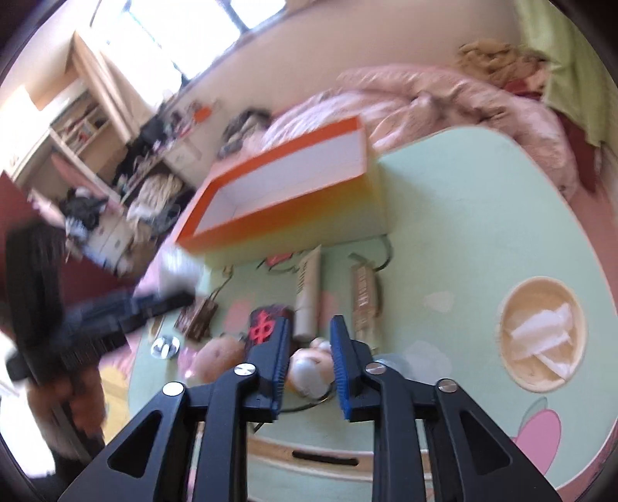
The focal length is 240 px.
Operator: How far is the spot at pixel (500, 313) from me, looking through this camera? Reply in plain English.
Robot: The spot at pixel (500, 313) has a depth from the camera of 0.119 m.
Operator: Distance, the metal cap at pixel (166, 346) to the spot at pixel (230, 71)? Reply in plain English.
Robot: The metal cap at pixel (166, 346) and the spot at pixel (230, 71) sit about 1.571 m from each other.
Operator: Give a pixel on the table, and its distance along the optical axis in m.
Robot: (464, 216), 0.172 m
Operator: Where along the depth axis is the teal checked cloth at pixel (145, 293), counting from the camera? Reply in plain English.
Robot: I can't see the teal checked cloth here.
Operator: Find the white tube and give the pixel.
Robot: (309, 294)
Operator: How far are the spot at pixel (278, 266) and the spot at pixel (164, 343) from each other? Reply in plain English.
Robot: distance from the spot at pixel (278, 266) to the spot at pixel (164, 343) is roughly 0.192 m
